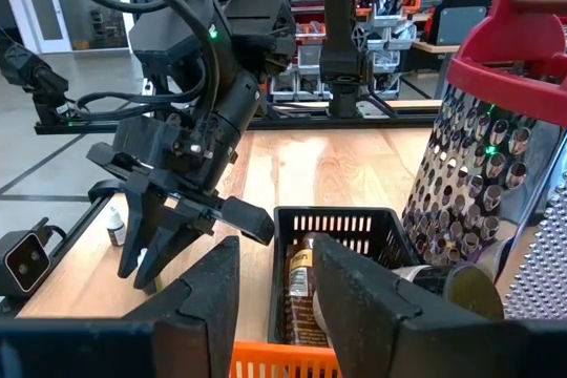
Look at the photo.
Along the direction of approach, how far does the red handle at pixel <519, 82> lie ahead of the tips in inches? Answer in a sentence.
The approach-axis offset between the TCP and the red handle at pixel <519, 82> is 3.2 inches.
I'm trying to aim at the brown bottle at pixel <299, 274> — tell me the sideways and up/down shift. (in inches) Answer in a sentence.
The planar move that aligns the end effector with the brown bottle at pixel <299, 274> is 1.5 inches right and 4.3 inches down.
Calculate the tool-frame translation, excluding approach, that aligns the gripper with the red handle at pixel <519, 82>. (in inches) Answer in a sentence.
The alignment correction needed for the red handle at pixel <519, 82> in gripper coordinates is 5.1 inches right and 1.9 inches up.
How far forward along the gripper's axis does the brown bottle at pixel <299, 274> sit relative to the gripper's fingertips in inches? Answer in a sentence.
The axial distance from the jaws to the brown bottle at pixel <299, 274> is 5.7 inches.
